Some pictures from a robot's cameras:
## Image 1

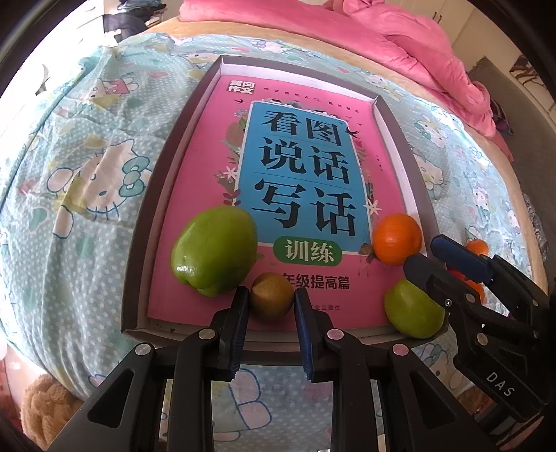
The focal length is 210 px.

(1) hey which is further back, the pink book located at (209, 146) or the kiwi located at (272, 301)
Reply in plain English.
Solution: It's the pink book.
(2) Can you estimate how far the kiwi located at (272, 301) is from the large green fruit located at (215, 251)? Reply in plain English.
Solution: Best guess: 0.039 m.
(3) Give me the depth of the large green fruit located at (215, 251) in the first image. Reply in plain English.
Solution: Its depth is about 0.099 m.
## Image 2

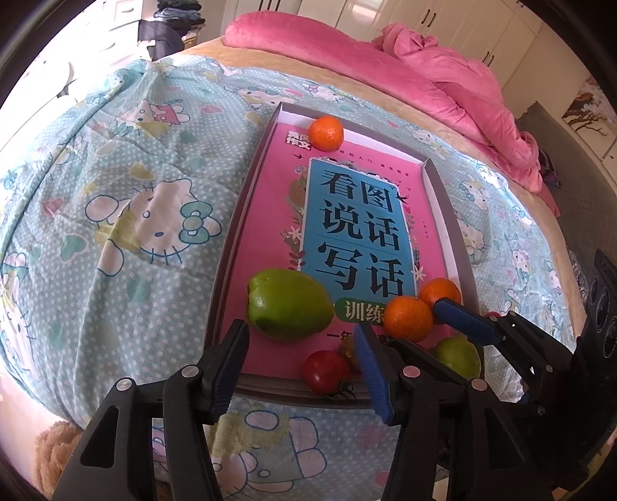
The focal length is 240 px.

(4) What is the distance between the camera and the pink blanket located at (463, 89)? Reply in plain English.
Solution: 0.529 m or so.
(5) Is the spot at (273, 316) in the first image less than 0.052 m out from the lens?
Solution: no
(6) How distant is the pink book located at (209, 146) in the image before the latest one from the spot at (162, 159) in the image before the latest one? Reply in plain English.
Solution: ~0.052 m
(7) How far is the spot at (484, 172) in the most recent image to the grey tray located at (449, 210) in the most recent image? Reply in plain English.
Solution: The distance is about 0.402 m.
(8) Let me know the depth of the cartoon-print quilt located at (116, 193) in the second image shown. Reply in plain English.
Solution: Depth: 0.159 m.
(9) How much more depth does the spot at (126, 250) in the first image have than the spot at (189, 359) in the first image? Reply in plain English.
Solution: Close to 0.059 m.
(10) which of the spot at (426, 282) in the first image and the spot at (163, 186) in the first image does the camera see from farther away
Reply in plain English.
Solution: It's the spot at (163, 186) in the first image.
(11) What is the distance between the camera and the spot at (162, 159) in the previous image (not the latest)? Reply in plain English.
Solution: Estimated at 0.124 m.
